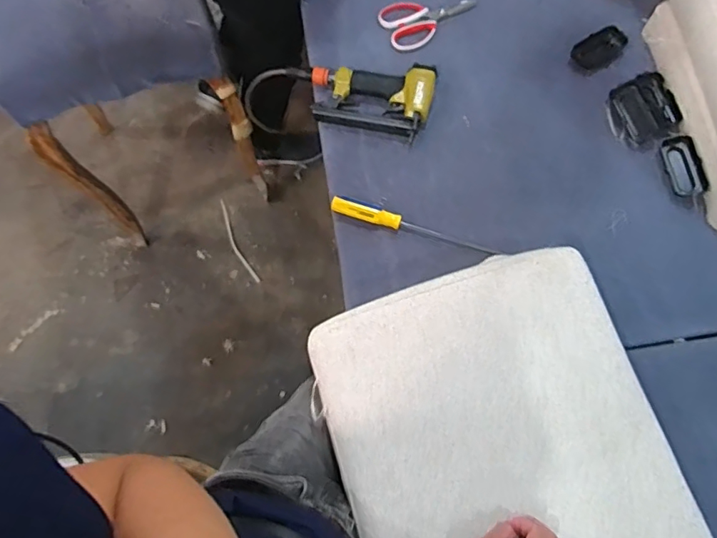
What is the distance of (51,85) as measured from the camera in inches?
42.53

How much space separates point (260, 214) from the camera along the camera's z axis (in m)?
1.82

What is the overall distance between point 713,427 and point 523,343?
13.99 inches

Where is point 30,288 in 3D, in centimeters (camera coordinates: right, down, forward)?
(-107.3, 6.5, 170.6)

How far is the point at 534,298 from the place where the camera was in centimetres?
70.3

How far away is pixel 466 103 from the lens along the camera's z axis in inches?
37.38

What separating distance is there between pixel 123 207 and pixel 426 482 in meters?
1.31

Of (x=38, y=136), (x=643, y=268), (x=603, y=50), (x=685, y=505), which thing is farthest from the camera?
(x=38, y=136)

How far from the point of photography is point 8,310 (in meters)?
1.67

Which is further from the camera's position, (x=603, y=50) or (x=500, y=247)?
(x=603, y=50)

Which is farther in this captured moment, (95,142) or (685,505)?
(95,142)

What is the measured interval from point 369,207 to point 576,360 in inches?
15.51

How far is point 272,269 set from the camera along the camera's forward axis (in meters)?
1.79

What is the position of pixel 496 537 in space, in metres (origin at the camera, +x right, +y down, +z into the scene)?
(0.163, 0.318, 0.586)

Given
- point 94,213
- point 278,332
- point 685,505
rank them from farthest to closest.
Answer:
point 94,213, point 278,332, point 685,505

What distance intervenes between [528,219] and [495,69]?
31.6 cm

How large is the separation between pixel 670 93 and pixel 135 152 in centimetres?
169.9

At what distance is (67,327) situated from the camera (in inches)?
64.27

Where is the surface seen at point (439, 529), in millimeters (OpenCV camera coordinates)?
(101, 322, 618)

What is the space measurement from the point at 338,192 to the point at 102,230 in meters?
1.20

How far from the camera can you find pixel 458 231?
0.87 meters

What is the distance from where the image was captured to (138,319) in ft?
5.44

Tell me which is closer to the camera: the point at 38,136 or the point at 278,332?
the point at 38,136
